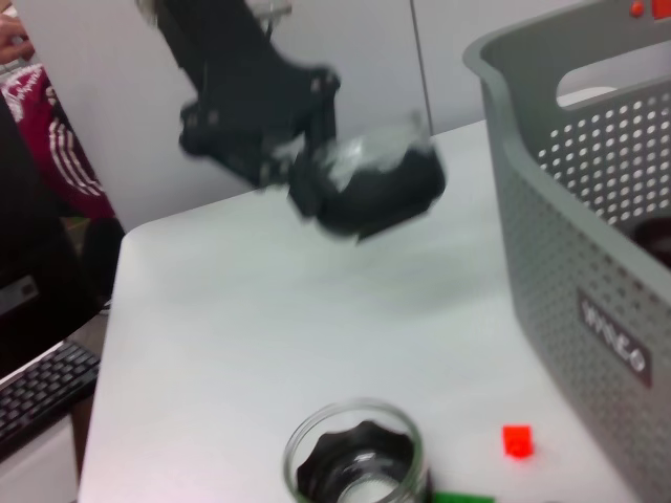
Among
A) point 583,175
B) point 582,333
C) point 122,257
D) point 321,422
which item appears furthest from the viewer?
point 122,257

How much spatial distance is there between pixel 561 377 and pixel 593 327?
0.084 metres

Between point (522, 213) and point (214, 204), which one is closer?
point (522, 213)

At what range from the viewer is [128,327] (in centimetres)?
57.2

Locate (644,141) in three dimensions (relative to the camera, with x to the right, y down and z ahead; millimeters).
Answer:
(210, -79, 446)

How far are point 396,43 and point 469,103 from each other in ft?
0.394

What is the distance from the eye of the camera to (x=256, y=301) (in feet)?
1.827

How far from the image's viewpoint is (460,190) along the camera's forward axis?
633 millimetres

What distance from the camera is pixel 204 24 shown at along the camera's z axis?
345 mm

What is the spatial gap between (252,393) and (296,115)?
0.211 m

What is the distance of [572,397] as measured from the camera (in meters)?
0.365

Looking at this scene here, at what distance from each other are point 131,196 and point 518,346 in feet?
1.746

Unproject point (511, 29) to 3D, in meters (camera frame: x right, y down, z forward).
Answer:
(0.102, -0.137, 0.388)

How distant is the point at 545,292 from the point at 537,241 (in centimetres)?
3.2

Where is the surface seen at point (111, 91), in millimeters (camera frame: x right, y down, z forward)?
(-256, -182, 711)

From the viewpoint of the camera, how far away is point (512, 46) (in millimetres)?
391

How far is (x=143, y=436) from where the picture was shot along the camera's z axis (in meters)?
0.452

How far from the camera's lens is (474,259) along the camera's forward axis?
1.741 feet

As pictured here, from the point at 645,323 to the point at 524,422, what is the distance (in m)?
0.154

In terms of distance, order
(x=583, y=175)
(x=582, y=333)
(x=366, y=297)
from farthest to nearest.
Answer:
(x=366, y=297)
(x=583, y=175)
(x=582, y=333)

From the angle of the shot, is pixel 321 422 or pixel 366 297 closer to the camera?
pixel 321 422

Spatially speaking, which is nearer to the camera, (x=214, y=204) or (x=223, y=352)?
(x=223, y=352)

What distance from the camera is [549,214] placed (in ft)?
1.011
